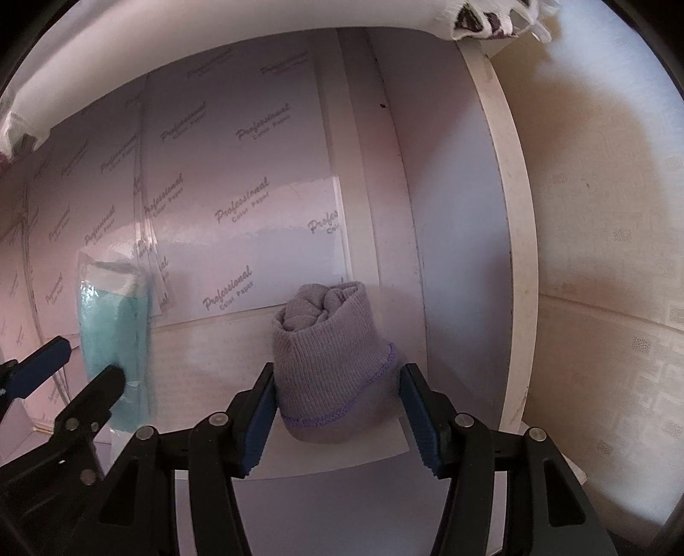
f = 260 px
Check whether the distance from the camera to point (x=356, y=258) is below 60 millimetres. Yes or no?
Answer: no
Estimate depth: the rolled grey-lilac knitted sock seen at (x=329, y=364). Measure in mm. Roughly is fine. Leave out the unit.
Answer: 99
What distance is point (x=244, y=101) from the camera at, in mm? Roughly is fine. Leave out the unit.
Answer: 114
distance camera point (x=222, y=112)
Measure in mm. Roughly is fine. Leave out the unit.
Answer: 113
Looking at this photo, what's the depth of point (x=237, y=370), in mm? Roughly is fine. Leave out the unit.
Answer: 138
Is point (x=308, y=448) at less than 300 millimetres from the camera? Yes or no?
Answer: yes
